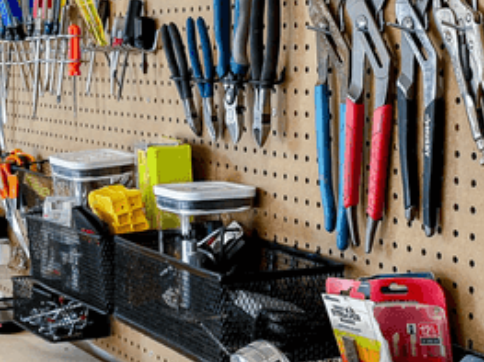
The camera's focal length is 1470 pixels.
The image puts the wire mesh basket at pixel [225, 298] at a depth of 1.4 metres.
